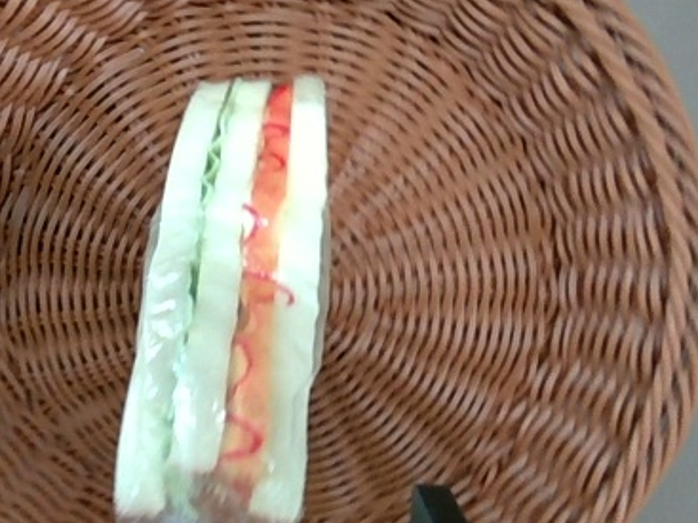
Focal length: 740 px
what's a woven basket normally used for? It's used for holding or carrying things like food.
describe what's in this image A wrapped sandwich with white bread, a green filling and a red-orange filling lies in a round brown woven basket, with a small dark tip showing at the bottom edge.
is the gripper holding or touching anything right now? It doesn't appear to be holding anything; only a small dark tip shows at the bottom edge.
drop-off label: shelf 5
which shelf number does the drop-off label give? shelf 5
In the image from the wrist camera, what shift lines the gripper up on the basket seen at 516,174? Right 11.2cm, up 6.5cm.
